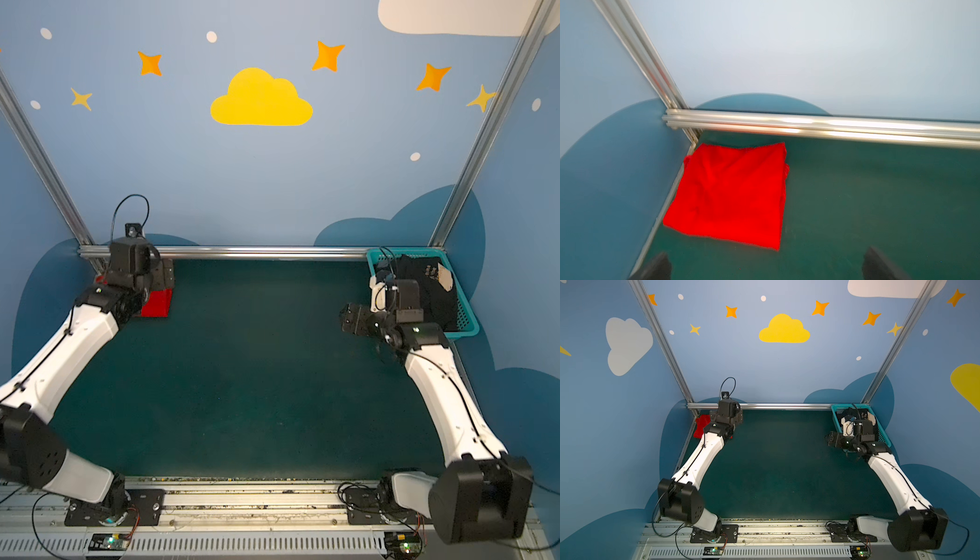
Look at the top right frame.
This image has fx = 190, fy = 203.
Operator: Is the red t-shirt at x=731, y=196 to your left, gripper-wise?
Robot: yes
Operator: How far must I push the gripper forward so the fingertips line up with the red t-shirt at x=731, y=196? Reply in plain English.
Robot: About 24 centimeters, forward only.
